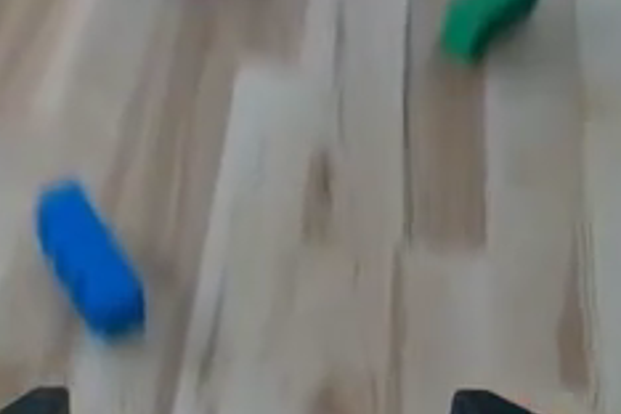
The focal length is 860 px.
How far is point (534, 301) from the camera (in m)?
0.396
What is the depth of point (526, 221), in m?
0.418
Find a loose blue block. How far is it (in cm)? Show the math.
Pixel: (88, 256)
Edge pixels: (45, 193), (132, 333)
Size in pixels = √((132 - 45)² + (333 - 193)²) = 165 px
Physical size ≈ 7.3 cm
Depth = focal length · physical size / size in pixels = 860 · 7.3 / 165 = 38.0 cm
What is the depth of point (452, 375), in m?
0.376
